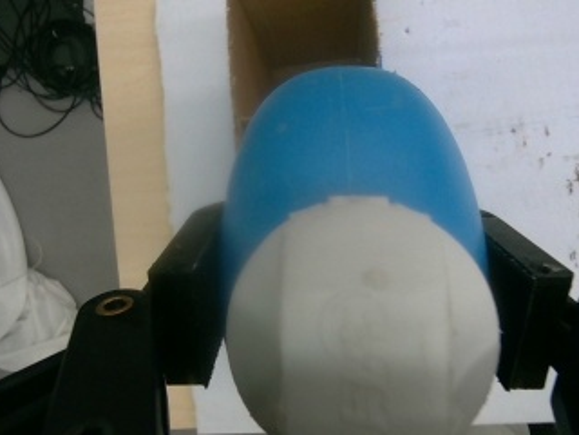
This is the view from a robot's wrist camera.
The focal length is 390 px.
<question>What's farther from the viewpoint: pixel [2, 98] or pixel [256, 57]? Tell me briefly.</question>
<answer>Pixel [2, 98].</answer>
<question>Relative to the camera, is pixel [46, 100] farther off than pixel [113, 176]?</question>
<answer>Yes.</answer>
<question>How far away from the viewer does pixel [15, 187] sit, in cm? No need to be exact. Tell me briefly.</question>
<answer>Somewhere near 127 centimeters.</answer>
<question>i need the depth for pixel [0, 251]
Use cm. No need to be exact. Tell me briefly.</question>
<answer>About 121 centimeters from the camera.</answer>
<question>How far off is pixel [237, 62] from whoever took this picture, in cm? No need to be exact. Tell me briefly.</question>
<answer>Looks like 28 centimeters.</answer>
